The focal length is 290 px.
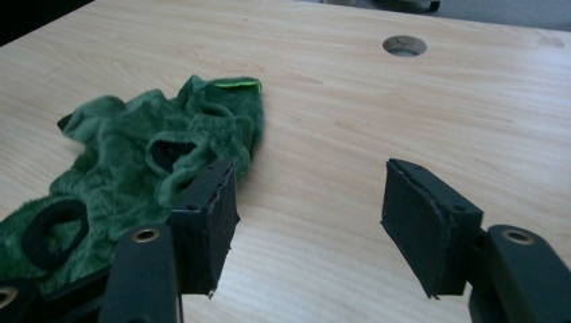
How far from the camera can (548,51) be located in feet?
1.018

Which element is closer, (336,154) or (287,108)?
(336,154)

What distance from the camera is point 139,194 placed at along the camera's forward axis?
0.209 meters

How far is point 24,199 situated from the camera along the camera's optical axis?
24.1cm

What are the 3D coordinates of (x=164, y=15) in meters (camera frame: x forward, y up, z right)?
(0.464, 0.233, -0.191)

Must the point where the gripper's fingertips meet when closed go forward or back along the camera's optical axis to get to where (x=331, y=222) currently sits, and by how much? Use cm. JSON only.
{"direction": "forward", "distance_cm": 9.1}

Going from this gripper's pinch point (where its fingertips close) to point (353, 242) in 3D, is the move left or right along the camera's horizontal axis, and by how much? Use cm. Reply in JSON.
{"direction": "right", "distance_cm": 3.6}

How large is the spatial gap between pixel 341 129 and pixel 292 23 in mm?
219

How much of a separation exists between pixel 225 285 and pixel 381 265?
9.8 cm

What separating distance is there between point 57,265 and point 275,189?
5.78 inches

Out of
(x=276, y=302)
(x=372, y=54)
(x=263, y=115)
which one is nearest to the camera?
(x=276, y=302)

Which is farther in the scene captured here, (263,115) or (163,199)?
(263,115)

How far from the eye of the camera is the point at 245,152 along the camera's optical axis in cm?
20.4

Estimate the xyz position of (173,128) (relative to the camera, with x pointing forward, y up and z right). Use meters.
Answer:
(0.251, 0.028, -0.096)

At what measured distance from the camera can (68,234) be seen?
193 millimetres

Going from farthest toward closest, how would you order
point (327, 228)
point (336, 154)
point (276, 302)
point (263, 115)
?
point (263, 115) > point (336, 154) > point (327, 228) > point (276, 302)

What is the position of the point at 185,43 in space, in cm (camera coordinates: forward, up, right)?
(39.5, 15.9, -13.5)

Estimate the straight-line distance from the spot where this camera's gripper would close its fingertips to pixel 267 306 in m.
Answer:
0.101

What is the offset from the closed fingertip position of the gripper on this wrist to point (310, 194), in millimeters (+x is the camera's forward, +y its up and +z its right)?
(108, -18, 10)

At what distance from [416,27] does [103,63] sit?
407 mm

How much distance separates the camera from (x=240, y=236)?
0.666 feet

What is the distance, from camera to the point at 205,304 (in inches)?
6.91

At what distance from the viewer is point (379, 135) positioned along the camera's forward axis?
0.254 meters

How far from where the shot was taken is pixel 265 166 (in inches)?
9.55

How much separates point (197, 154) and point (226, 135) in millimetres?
30

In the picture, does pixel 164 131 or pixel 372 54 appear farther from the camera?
pixel 372 54
